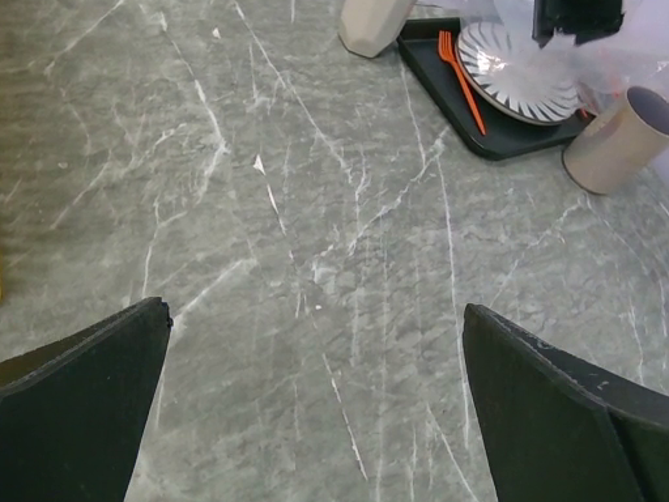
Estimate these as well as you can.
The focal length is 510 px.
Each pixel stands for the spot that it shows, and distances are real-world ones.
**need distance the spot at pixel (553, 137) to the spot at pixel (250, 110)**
Best guess: 42.4cm.

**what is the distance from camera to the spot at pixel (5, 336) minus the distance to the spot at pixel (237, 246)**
That's about -9.8cm.

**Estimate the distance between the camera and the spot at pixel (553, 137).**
Its depth is about 70.6cm.

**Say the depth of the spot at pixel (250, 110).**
55.3cm, roughly.

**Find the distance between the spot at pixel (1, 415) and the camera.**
Looks like 7.5cm.

